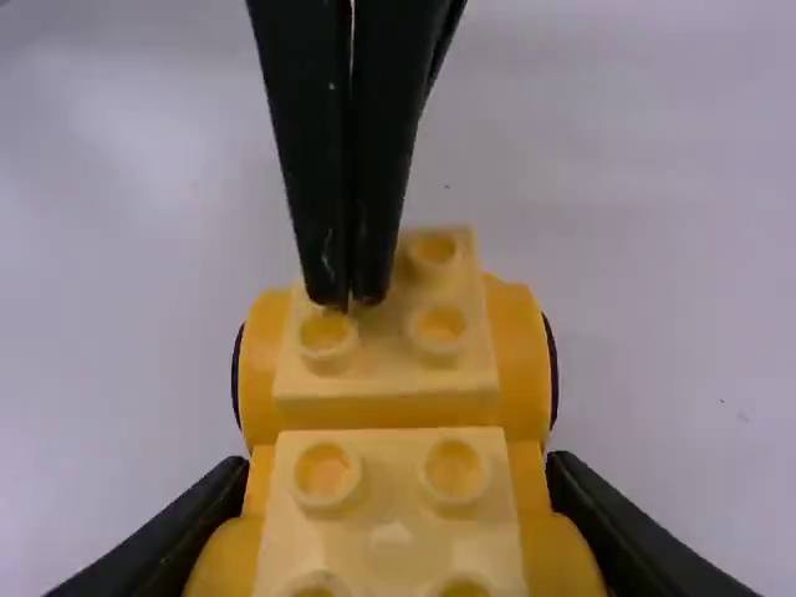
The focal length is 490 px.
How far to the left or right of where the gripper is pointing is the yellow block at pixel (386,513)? left: 0.1 inches
